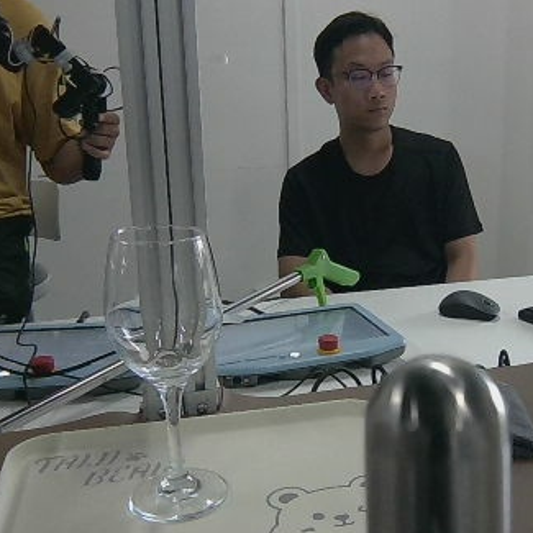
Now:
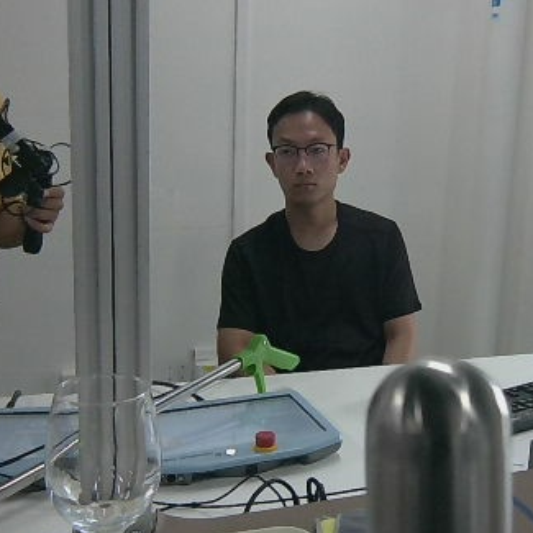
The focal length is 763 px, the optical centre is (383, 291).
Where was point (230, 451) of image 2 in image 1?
[294, 354]
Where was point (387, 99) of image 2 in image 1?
[440, 27]
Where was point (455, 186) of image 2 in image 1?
[512, 115]
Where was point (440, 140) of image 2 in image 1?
[496, 68]
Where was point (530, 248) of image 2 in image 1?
out of view
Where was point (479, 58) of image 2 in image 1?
out of view
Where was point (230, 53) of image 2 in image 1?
out of view
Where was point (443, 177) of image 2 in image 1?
[500, 107]
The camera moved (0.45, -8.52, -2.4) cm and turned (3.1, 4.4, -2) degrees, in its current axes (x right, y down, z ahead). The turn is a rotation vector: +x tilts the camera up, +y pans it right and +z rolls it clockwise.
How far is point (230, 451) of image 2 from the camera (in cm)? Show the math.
Match in image 1: (294, 354)
Lens distortion: small
With the camera's turn undone = (294, 354) rotated by (-3.1, -4.4, 2) degrees = (230, 393)
Disparity in y = 393 − 451 = -58 px
Pixels from centre = 393 − 291 = 102 px
Depth = (focal length × move down − pixels from centre × move ahead) ÷ disparity = (763 × (-8.52) − 102 × (-2.4)) ÷ (-58) = (-6500.76 − (-244.8)) ÷ (-58) = -6255.96 ÷ (-58) = 107.9 cm
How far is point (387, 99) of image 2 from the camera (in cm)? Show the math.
Match in image 1: (440, 27)
Lens distortion: small
With the camera's turn undone = (440, 27) rotated by (-3.1, -4.4, 2) degrees = (389, 74)
Disparity in y = 74 − 99 = -25 px
Pixels from centre = 74 − 291 = -217 px
Depth = (focal length × move down − pixels from centre × move ahead) ÷ disparity = (763 × (-8.52) − (-217) × (-2.4)) ÷ (-25) = (-6500.76 − 520.8) ÷ (-25) = -7021.56 ÷ (-25) = 280.9 cm
